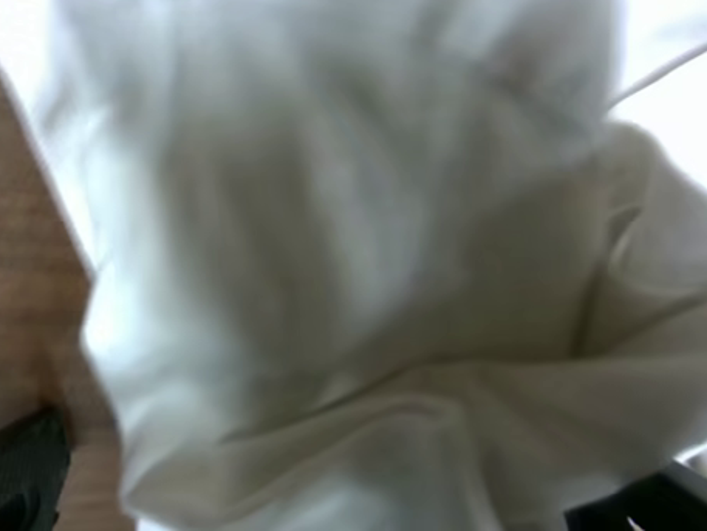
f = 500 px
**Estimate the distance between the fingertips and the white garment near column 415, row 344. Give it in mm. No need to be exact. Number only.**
27

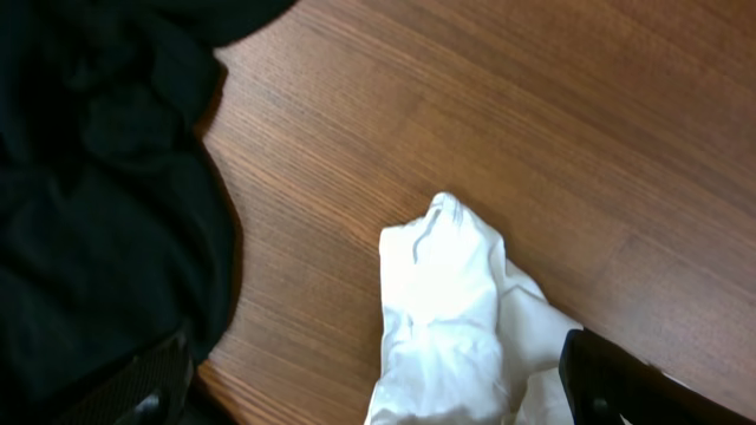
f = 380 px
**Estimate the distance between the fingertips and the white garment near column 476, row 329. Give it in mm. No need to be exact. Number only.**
142

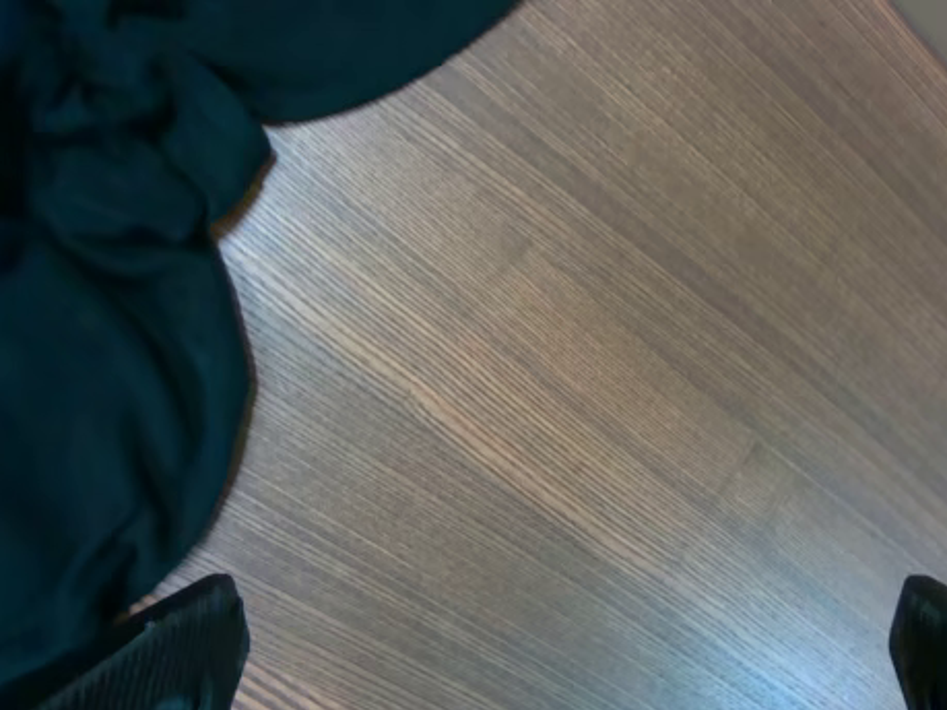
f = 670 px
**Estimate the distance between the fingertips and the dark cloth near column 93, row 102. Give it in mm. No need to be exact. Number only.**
266

